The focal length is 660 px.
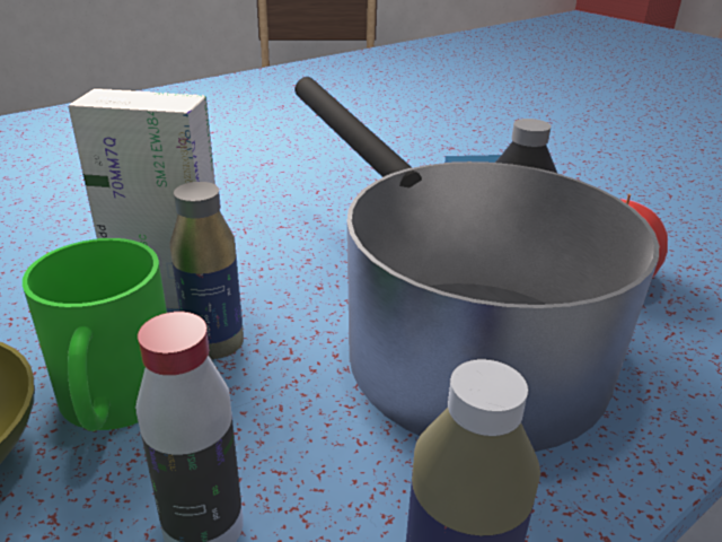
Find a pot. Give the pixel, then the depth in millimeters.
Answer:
(489, 259), 565 millimeters

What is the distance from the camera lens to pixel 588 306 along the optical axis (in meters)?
0.364

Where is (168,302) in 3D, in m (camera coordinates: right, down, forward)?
(-0.158, 0.025, 0.541)

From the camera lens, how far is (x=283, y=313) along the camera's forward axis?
0.544 meters

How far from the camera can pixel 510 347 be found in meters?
0.373

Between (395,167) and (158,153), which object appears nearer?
(158,153)

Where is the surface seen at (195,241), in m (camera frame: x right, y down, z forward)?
(-0.111, -0.020, 0.443)

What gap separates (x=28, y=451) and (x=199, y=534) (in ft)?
0.480

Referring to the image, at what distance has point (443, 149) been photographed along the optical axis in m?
0.855

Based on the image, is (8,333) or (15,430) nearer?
(15,430)

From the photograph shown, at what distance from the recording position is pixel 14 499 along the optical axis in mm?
381

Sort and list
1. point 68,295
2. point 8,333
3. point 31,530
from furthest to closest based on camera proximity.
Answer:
point 8,333 → point 68,295 → point 31,530

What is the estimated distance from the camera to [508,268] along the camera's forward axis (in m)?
0.564

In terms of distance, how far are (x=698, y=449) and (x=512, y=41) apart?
3.635 feet

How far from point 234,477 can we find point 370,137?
0.303 metres

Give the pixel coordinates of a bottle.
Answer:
[207, 267]

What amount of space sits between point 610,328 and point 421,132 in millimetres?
569

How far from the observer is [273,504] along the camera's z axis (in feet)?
1.259

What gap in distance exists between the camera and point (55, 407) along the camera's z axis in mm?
446
